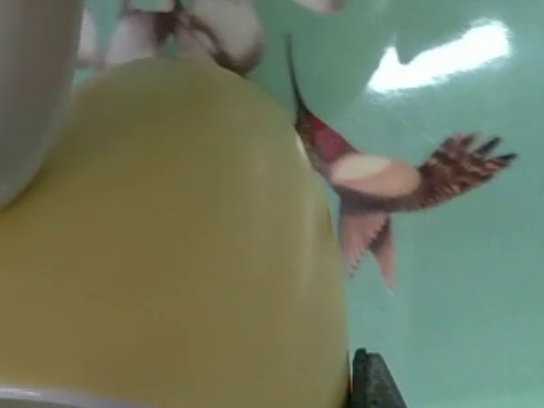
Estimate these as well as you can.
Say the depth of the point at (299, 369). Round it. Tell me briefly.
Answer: Close to 11cm.
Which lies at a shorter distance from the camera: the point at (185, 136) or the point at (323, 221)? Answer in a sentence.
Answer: The point at (185, 136) is closer to the camera.
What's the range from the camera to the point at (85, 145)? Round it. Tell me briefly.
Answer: Roughly 13cm from the viewpoint.
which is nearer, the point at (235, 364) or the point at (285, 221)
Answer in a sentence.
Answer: The point at (235, 364) is closer.
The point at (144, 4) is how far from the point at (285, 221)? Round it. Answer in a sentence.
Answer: I'd say 9cm.
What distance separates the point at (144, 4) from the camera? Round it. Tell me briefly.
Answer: Roughly 20cm from the viewpoint.
